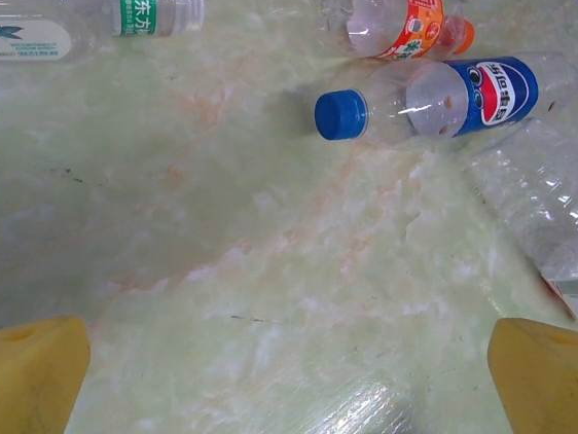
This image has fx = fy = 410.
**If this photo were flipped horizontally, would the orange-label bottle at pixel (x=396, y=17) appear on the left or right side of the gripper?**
left

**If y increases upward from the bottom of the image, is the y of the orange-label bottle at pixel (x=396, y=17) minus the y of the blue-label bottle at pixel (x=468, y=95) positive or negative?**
positive

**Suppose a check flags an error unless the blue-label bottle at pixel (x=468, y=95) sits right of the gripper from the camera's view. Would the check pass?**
yes

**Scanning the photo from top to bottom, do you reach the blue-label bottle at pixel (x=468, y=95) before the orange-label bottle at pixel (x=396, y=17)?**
no

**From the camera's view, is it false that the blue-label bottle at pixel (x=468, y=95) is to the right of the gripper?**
no

